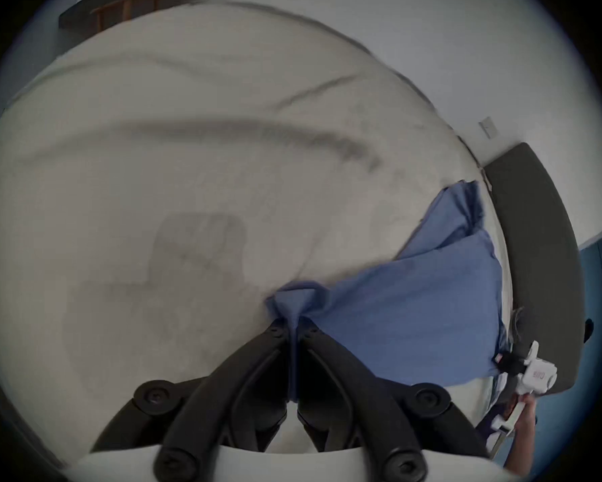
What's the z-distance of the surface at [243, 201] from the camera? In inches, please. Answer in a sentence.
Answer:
It's about 4.3 in away.
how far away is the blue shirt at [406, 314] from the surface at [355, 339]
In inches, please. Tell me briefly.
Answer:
About 2.7 in apart.
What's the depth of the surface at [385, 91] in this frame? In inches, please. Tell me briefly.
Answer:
13.6 in from the camera.
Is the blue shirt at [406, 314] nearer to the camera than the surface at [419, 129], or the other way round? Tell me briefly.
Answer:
The blue shirt at [406, 314], it seems.
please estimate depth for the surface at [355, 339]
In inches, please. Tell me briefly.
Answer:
Close to 5.6 in.
